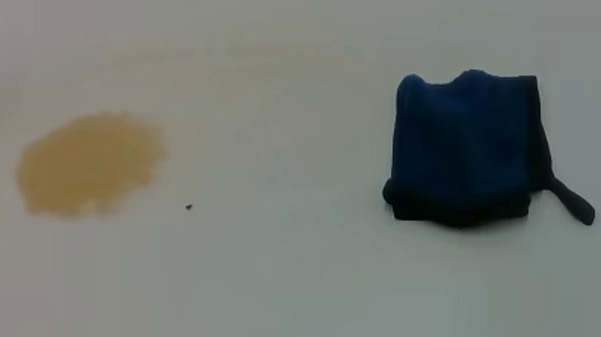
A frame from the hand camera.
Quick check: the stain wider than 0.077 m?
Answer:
yes
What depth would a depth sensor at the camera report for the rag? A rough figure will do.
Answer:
0.58 m
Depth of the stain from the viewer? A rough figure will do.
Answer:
0.62 m
